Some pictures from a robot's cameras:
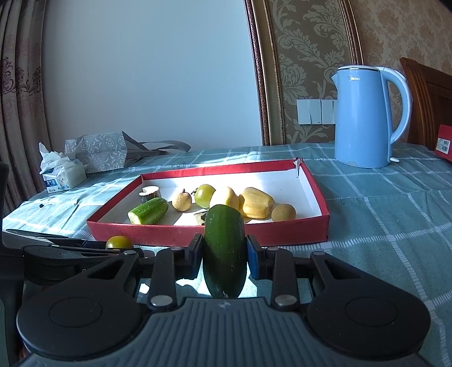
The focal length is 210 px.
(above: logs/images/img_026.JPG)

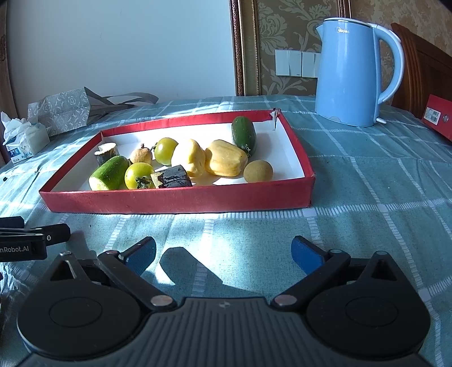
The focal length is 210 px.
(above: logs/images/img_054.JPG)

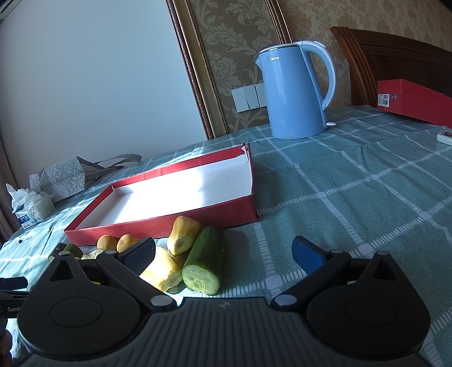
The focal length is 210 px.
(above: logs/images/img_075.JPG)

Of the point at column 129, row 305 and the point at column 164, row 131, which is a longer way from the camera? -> The point at column 164, row 131
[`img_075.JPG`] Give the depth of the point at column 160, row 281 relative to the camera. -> Approximately 16.9cm
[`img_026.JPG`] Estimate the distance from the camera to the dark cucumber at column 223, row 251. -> Approximately 11.2cm
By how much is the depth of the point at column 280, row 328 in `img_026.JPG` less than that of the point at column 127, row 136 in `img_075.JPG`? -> 75.7cm
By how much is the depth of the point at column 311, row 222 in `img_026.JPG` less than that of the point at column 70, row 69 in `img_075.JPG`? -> 46.7cm
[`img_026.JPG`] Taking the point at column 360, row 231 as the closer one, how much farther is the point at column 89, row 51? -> Approximately 53.9cm
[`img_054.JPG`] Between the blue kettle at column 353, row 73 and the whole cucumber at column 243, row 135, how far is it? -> Approximately 28.9cm
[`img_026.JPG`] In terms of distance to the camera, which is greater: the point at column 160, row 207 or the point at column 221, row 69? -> The point at column 221, row 69
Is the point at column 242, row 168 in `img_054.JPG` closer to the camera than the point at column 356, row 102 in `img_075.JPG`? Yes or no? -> Yes
